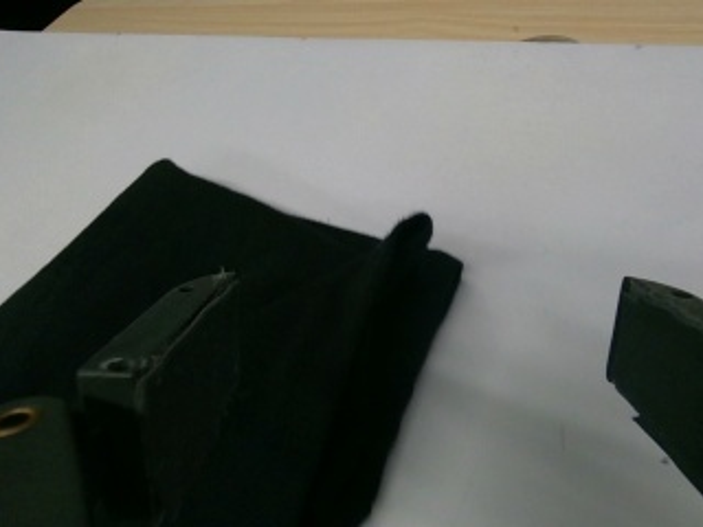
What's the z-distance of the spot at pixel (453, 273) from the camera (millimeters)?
172 mm

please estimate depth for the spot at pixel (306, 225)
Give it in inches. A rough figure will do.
8 in

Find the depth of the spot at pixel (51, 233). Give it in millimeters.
278 mm

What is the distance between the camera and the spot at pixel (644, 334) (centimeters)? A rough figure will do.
9 cm

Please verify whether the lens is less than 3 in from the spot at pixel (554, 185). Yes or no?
No

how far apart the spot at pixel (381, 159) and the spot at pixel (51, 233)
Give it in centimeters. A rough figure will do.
19 cm

